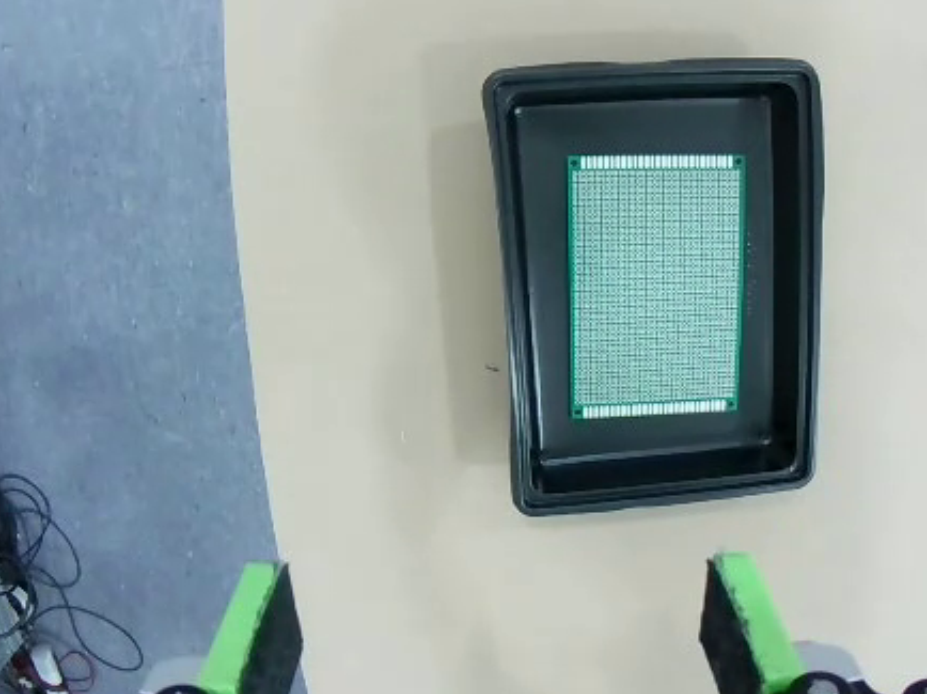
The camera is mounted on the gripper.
> Which would turn out longer in real life, the shallow black plastic tray at (697, 105) or the green board at (654, 221)?
the shallow black plastic tray
> camera fixed. does the shallow black plastic tray at (697, 105) move left or right to get centred horizontally?
left
> So if the shallow black plastic tray at (697, 105) were to go to where the green board at (654, 221) is, what's that move in the camera's left/right, up/down and forward/back? Round it.
left by 0.02 metres / down by 0.05 metres / forward by 0.01 metres
